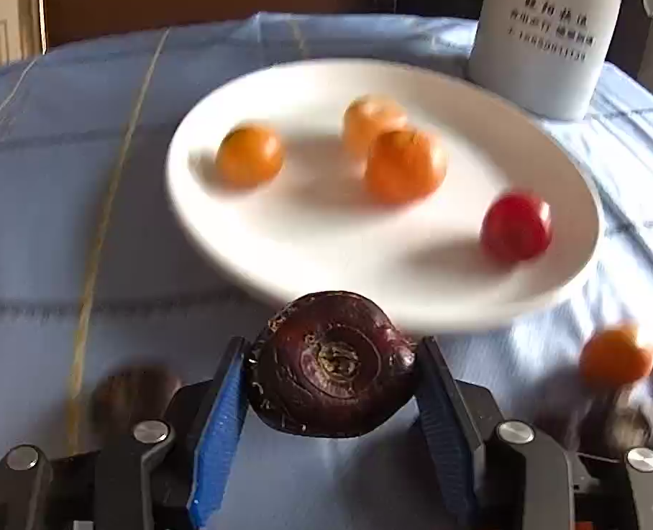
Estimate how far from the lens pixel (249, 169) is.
23.2 cm

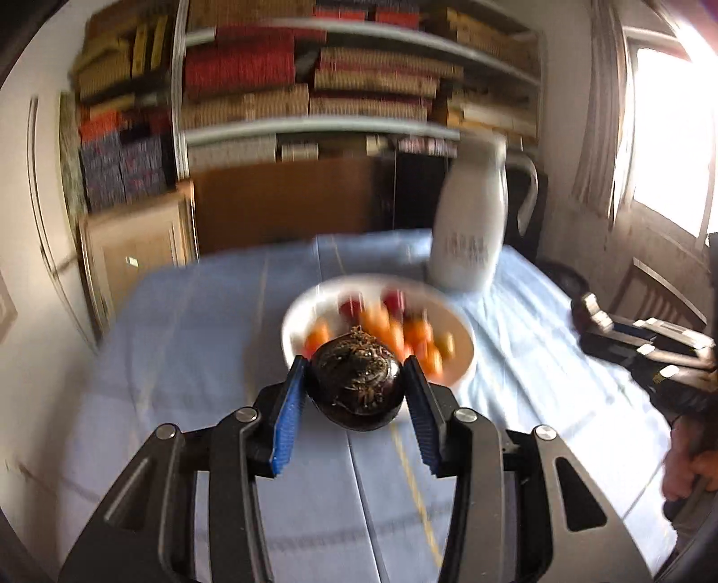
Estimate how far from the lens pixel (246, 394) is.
30.0 cm

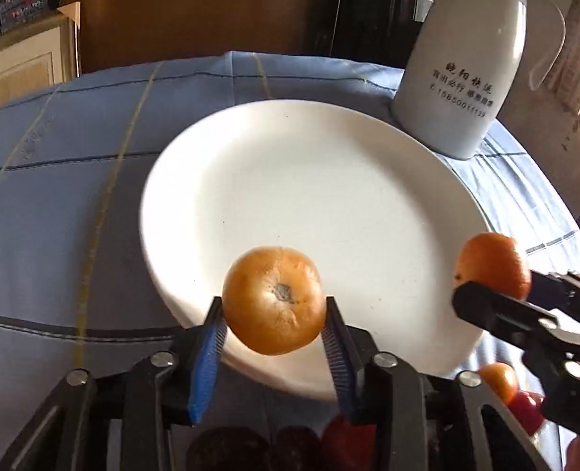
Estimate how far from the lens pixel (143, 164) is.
22.2 cm

